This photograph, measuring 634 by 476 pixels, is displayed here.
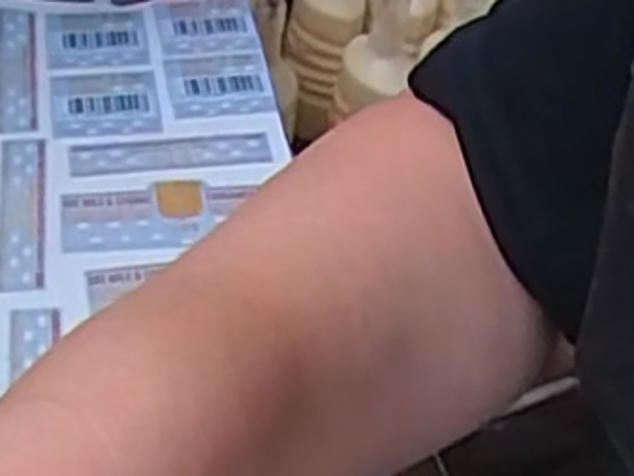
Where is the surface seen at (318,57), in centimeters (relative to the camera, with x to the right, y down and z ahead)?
(0.2, -19.5, 126.0)

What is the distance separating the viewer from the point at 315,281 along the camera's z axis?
260 mm

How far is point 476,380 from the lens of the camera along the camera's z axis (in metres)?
0.31

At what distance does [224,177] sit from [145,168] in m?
0.03

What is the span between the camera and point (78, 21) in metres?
0.54

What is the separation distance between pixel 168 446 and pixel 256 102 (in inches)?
13.01

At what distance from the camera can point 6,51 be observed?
0.52 metres

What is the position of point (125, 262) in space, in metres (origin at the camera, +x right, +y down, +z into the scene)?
(-0.072, 0.009, 0.438)

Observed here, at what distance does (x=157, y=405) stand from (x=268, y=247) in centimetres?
7.2

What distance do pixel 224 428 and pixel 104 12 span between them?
0.38 m

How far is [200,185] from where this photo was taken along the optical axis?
0.47 meters

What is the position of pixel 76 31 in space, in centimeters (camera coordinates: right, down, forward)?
(-11.2, -9.7, 53.5)

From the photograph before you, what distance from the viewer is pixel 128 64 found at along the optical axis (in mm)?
520

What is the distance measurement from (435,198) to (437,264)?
2.3 cm

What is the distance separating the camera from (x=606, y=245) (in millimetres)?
262

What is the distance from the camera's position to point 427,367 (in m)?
0.29

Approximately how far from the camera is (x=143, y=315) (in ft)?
0.73
